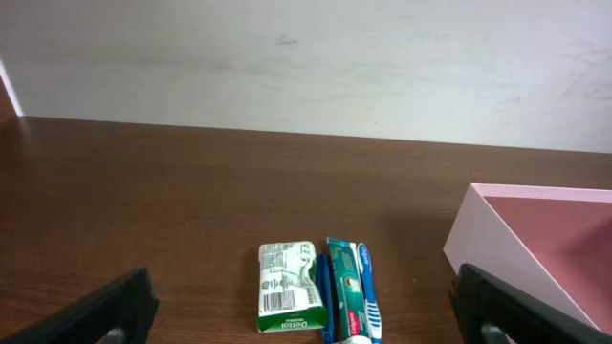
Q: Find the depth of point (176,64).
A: 56.0 cm.
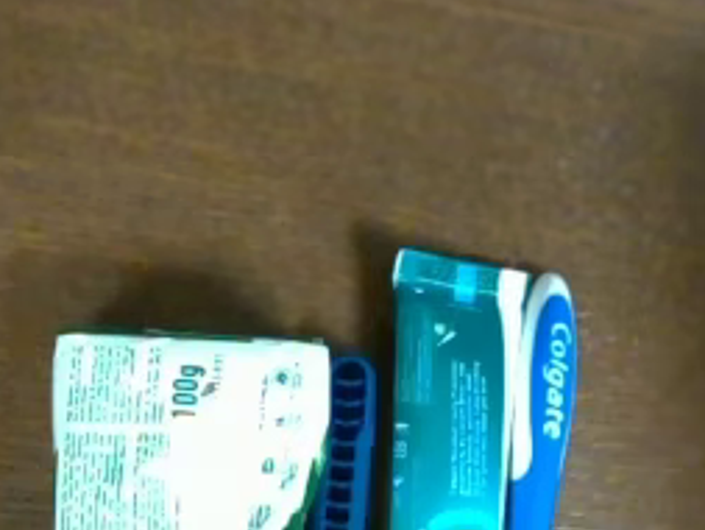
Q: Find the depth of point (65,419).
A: 17.2 cm.
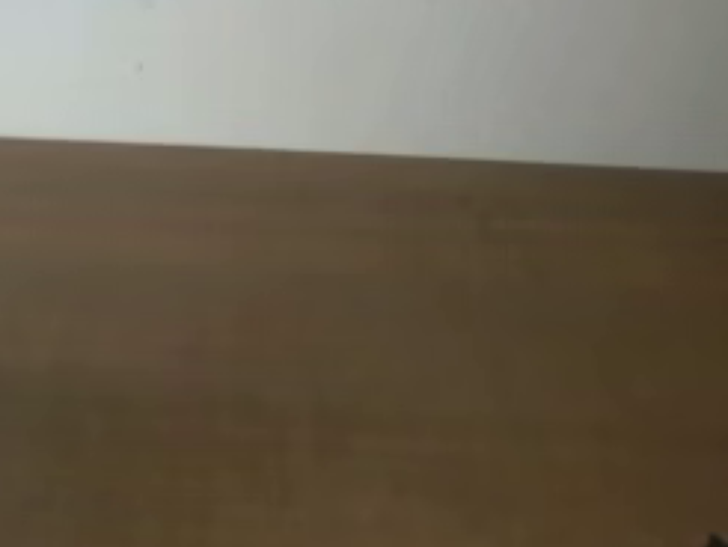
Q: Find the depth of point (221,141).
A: 62.2 cm.
